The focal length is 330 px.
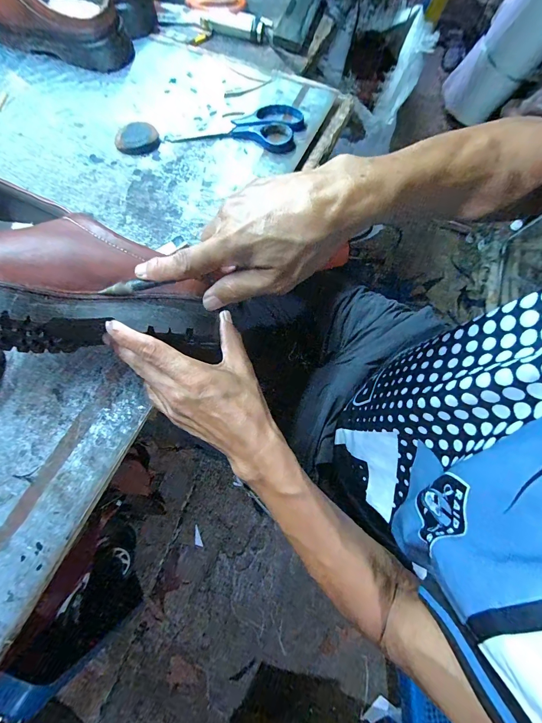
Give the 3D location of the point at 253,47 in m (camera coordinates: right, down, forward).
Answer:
(-0.029, -0.518, 0.542)

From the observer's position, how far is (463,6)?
6.162 feet

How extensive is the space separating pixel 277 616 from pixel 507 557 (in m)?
1.13

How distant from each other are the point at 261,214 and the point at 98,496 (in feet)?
0.95

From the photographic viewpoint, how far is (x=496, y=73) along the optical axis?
1.48 metres

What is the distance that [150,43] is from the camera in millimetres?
496

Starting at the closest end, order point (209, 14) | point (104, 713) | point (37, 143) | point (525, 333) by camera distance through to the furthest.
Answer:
point (525, 333)
point (37, 143)
point (209, 14)
point (104, 713)

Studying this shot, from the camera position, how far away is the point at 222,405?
270 millimetres

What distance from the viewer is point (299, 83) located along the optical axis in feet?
1.51

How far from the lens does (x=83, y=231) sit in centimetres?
27.1

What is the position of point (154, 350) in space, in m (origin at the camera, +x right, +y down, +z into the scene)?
(-0.094, -0.009, 0.263)

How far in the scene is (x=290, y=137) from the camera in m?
0.42

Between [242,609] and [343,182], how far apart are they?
1.25 metres

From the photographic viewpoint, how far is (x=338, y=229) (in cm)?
22.2

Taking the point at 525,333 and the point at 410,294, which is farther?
the point at 410,294

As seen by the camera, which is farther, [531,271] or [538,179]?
[531,271]

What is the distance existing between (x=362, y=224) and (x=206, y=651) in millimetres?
1285

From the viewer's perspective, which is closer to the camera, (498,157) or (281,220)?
(281,220)

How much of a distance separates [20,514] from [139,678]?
1.05 m

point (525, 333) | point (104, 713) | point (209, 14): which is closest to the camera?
point (525, 333)

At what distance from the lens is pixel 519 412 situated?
229 mm

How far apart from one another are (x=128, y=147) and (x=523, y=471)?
0.54 metres

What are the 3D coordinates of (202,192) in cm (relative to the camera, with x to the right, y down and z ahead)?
(-8.6, -21.3, 41.5)
